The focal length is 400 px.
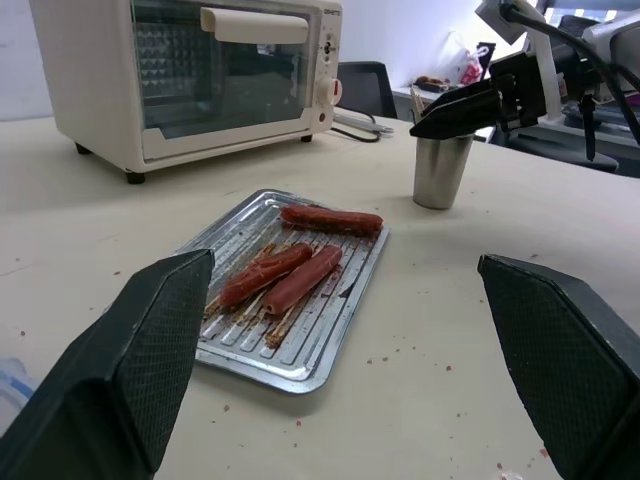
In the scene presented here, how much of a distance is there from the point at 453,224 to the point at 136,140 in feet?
1.115

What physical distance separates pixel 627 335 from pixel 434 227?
35.5cm

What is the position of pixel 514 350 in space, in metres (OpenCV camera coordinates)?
(0.044, 0.024, 0.086)

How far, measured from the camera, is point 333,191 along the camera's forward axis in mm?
466

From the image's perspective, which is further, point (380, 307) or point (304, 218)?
point (304, 218)

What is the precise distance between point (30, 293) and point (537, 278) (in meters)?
0.289

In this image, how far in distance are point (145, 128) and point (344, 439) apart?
347mm

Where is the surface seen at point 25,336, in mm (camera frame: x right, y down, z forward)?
(-163, 52, 220)

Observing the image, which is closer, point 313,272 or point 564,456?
point 564,456

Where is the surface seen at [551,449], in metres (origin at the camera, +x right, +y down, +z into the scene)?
(0.044, 0.039, 0.073)

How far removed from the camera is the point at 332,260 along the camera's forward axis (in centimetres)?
30.4

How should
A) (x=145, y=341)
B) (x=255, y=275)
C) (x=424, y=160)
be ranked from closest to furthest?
1. (x=145, y=341)
2. (x=255, y=275)
3. (x=424, y=160)

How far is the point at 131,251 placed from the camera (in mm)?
306

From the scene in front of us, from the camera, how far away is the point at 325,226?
1.198 feet

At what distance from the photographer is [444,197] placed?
440 mm

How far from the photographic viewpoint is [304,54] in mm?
525

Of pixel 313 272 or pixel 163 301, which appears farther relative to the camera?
pixel 313 272

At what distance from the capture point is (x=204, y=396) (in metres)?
0.200

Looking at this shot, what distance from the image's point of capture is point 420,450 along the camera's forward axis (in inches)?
7.48

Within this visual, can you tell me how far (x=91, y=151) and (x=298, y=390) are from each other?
0.411 meters

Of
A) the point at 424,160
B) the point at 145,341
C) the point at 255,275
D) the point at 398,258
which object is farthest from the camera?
the point at 424,160

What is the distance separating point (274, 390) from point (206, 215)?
0.218m

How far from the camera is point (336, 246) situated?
34.3 cm
